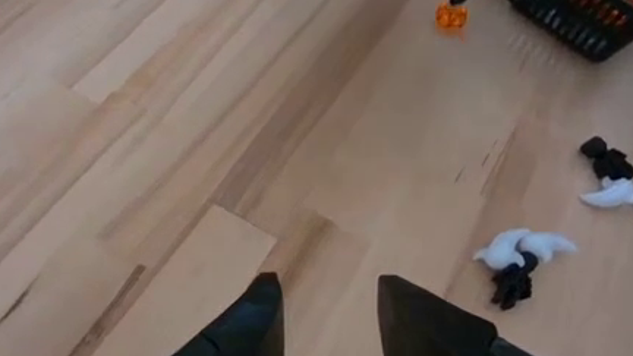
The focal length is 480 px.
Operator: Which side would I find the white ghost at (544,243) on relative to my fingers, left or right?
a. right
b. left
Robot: a.
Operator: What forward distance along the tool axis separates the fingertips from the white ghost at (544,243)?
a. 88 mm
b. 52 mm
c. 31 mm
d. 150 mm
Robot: d.
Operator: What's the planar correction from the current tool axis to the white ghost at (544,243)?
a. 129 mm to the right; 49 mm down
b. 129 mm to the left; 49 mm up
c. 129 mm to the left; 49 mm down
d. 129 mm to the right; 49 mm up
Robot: a.
